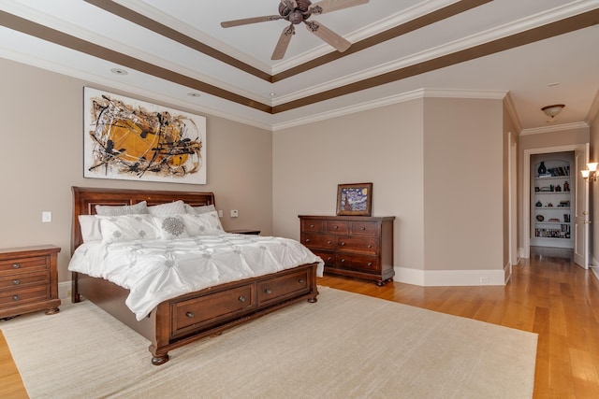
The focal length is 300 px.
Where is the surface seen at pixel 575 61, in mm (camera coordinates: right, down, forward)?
(3025, -1520, 3348)

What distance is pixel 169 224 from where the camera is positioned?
3.62 metres

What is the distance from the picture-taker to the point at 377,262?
4277 mm

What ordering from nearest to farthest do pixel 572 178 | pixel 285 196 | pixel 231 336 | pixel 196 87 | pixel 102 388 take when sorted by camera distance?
pixel 102 388 < pixel 231 336 < pixel 196 87 < pixel 285 196 < pixel 572 178

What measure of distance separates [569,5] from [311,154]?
12.6ft

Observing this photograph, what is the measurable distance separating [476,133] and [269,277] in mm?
3589

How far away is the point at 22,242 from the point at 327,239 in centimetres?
376

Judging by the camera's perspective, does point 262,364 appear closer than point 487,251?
Yes

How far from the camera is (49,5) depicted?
2.66 meters

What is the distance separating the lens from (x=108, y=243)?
316cm

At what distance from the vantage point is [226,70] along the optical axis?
13.2 feet

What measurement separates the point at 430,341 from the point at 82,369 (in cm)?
261

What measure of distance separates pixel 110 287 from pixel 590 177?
7.13m

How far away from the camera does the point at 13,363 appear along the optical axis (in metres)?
2.16

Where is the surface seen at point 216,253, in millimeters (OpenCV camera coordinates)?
(-725, 475, 2668)

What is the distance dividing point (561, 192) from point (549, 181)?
42cm

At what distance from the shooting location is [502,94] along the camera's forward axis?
431cm

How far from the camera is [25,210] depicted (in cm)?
333

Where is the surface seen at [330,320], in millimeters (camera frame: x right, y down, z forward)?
(305, 1185, 2971)

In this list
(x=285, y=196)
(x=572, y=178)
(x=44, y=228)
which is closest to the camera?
(x=44, y=228)

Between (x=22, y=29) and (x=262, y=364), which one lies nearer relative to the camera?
(x=262, y=364)

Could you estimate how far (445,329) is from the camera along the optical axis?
2.78 metres

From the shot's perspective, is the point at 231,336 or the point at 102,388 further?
the point at 231,336
